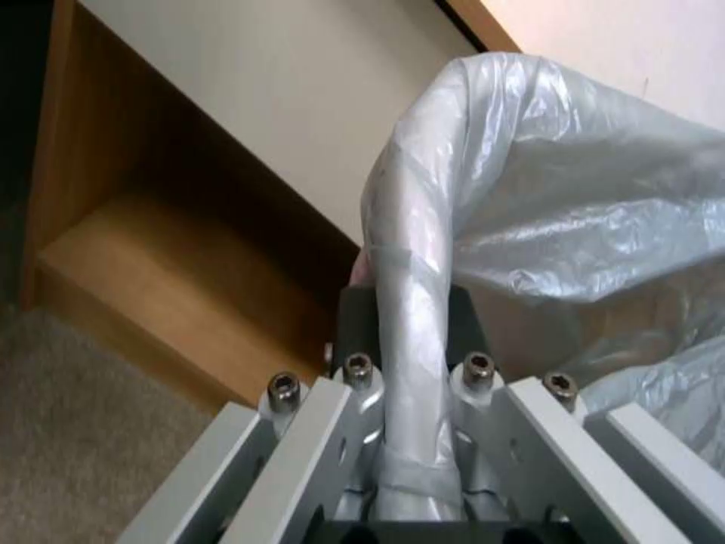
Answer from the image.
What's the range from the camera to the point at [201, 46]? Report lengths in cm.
25.6

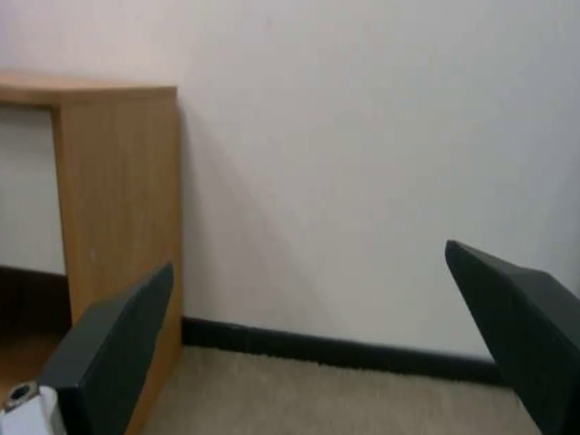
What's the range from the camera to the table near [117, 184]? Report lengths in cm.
47.9

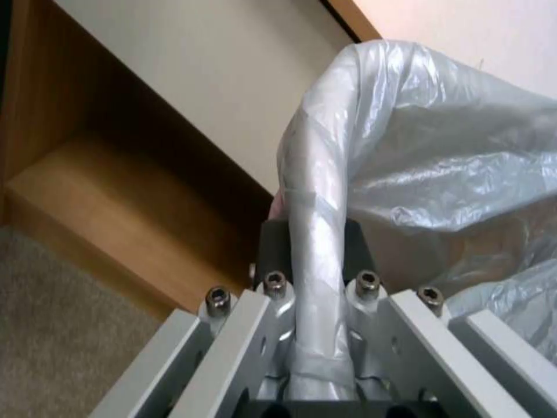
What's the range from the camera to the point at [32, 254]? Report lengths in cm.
39.0

